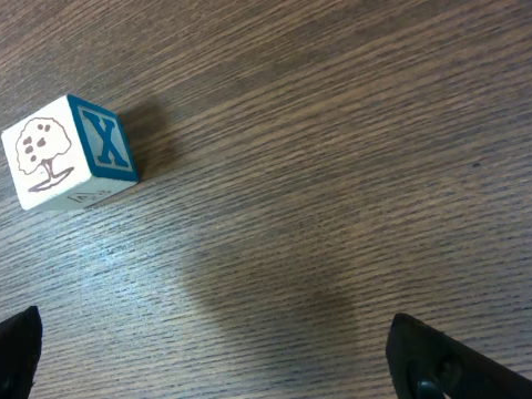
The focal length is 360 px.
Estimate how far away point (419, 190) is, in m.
0.111
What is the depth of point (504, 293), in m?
0.103
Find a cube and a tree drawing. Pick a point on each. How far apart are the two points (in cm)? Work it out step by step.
Cube: at (67, 150), depth ≈ 11.5 cm
Tree drawing: at (42, 142), depth ≈ 11.8 cm
Difference across the image ≈ 1.0 cm
Depth difference = 11.8 - 11.5 = 0.3 cm
Total distance = √(difference across the image² + depth difference²) = √(1.0² + 0.3²) = 1.0 cm
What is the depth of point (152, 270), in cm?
13.9
